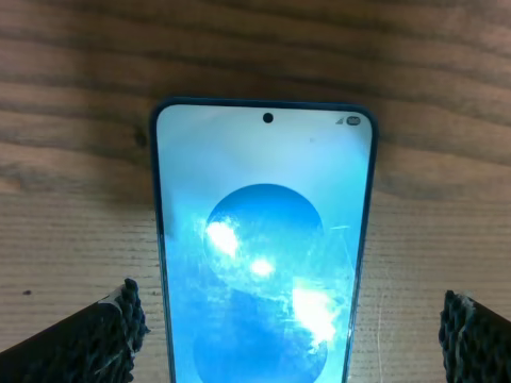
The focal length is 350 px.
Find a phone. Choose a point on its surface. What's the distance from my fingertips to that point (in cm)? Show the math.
Where the fingertips would meet: pixel (291, 314), depth ≈ 9.5 cm
Phone: pixel (263, 164), depth ≈ 11.7 cm
Ahead = object depth - fingertip depth = 11.7 - 9.5 = 2.2 cm
Right of the fingertips ≈ -1.0 cm
Down from the fingertips ≈ -4.3 cm
Total distance = √(ahead² + right² + down²) = √(2.2² + (-1.0)² + (-4.3)²) = 4.9 cm
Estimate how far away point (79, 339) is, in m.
0.070
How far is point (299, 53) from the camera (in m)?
0.117
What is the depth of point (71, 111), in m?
0.113
